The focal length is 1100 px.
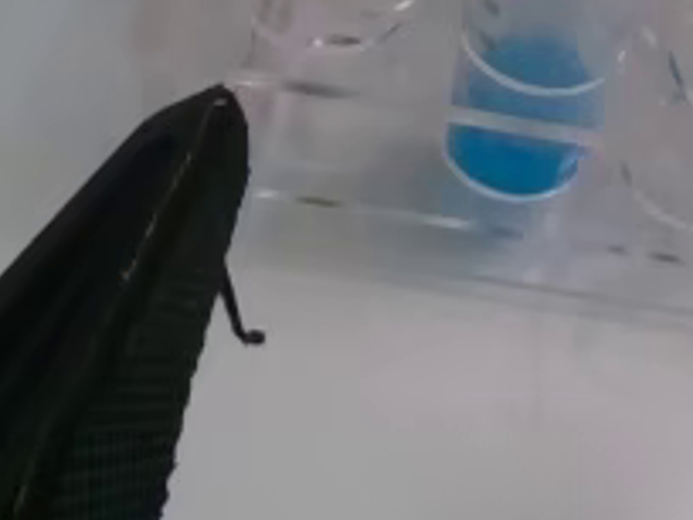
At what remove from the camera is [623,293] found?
232 millimetres

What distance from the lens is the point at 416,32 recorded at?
192mm

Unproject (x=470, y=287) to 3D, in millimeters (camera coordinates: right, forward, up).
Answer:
(27, 234, -6)

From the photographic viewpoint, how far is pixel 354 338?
23.0cm

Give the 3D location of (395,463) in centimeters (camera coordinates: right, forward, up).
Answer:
(1.1, 22.0, -3.9)

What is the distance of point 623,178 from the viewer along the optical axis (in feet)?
0.713

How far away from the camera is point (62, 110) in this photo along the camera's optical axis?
0.828 ft

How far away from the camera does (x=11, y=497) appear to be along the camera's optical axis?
0.077m

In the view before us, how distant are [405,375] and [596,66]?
0.252 ft

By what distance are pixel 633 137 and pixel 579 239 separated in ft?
0.138

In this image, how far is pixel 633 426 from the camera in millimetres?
221

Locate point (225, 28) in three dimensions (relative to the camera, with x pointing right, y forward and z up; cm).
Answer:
(-2.0, 19.3, 4.0)

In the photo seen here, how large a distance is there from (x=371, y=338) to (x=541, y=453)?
4.2 centimetres

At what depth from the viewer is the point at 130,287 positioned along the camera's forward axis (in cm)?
9.4

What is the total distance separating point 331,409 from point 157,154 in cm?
12.5

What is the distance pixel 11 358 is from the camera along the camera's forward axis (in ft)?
0.291
